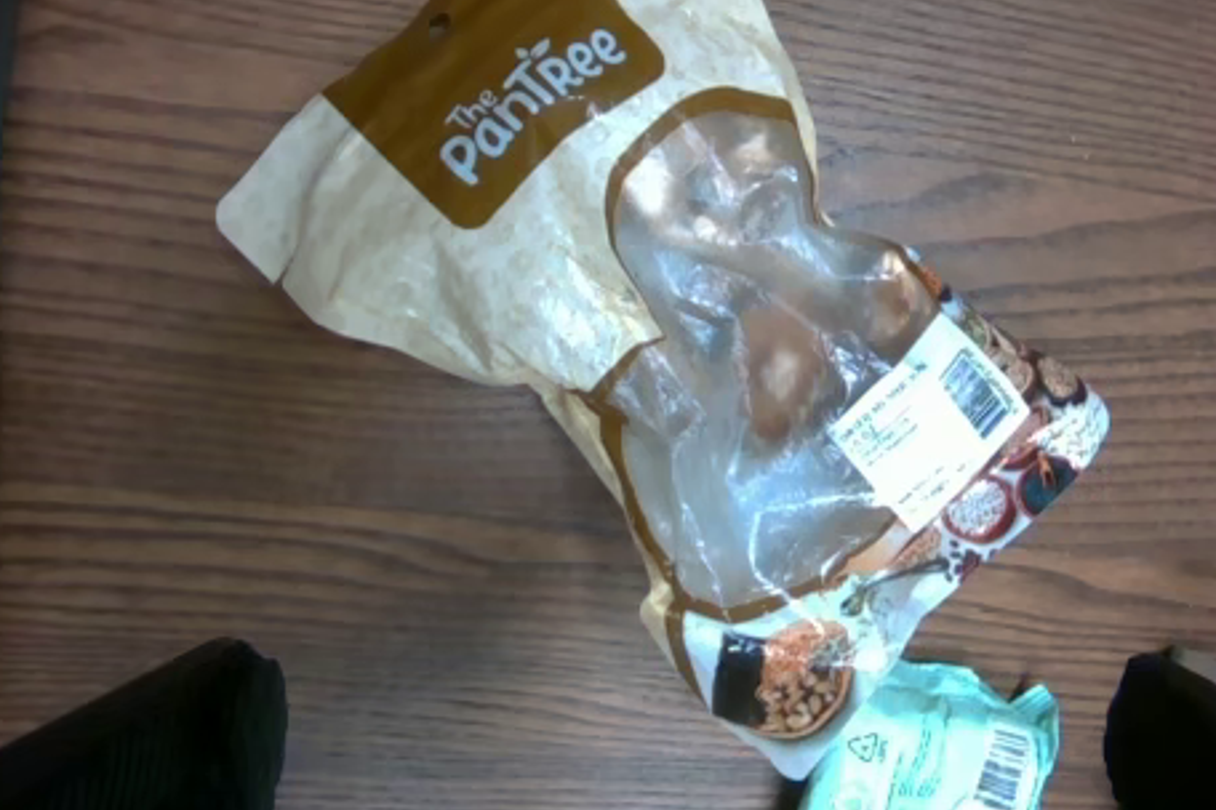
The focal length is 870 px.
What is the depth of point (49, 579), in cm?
23.2
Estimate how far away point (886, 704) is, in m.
0.256
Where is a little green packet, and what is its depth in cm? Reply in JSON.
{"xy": [937, 766], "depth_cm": 25.8}
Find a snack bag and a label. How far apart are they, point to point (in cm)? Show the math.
Snack bag: pixel (521, 209), depth ≈ 19.9 cm
Label: pixel (926, 427), depth ≈ 23.3 cm
Gap in the image plane ≈ 11.5 cm
Depth gap = 23.3 - 19.9 = 3.4 cm
Straight-line distance = √(gap in the image plane² + depth gap²) = √(11.5² + 3.4²) = 12.0 cm
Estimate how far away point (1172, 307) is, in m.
0.285
